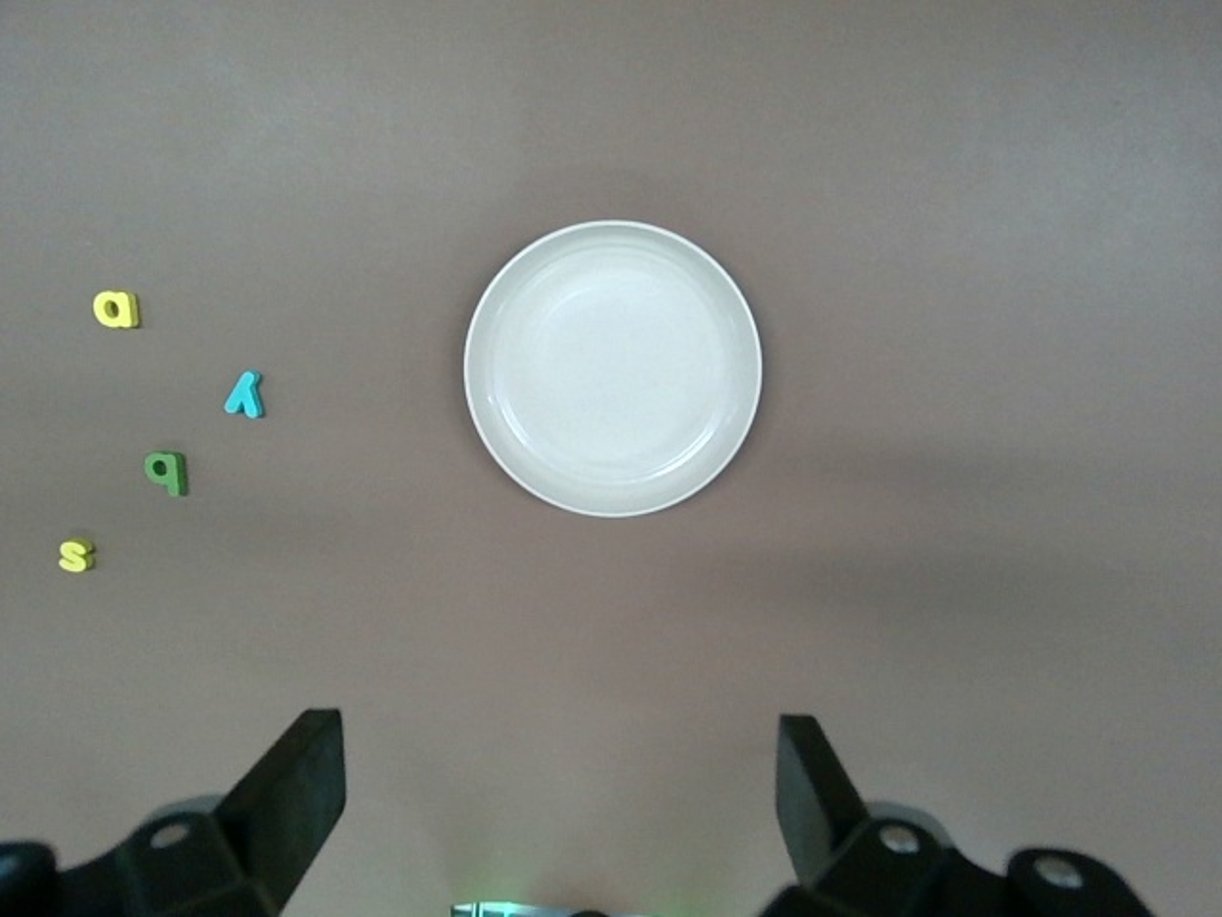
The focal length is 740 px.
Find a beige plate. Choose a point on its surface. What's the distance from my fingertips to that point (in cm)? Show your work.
Where the fingertips would meet: pixel (567, 730), depth: about 16.4 cm
Beige plate: pixel (613, 369), depth: about 51.1 cm
Forward = object depth - fingertip depth = 51.1 - 16.4 = 34.7 cm
Right of the fingertips: about 0.9 cm
Down from the fingertips: about -12.3 cm
Distance = sqrt(forward^2 + right^2 + down^2) = sqrt(34.7^2 + 0.9^2 + (-12.3)^2) = 36.8 cm
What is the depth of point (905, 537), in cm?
54.2
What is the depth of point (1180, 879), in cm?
61.4
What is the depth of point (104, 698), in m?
0.595
